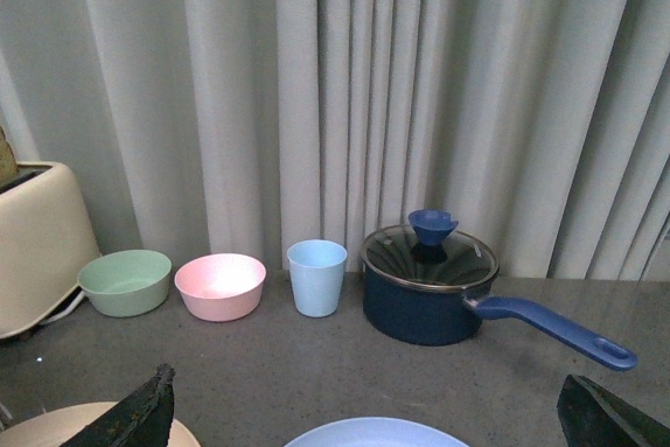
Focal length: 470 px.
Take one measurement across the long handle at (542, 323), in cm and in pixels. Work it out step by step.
True size ≈ 16.5 cm
Edges: (479, 299), (636, 360)
Size in pixels = √((636 - 479)² + (360 - 299)²) = 168 px
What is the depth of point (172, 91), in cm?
62.3
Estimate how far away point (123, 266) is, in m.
0.653
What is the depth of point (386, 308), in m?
0.560
